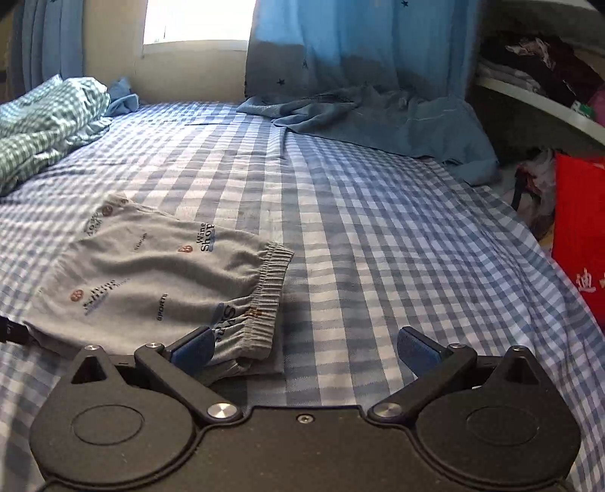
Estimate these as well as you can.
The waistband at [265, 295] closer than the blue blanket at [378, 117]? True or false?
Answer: true
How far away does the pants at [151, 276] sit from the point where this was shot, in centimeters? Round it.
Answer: about 26 cm
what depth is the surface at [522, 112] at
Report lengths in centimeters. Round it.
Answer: about 87 cm
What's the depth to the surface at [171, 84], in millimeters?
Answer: about 930 mm
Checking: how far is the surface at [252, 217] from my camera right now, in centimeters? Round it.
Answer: about 40 cm
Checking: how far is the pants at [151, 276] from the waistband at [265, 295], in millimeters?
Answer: about 119 mm
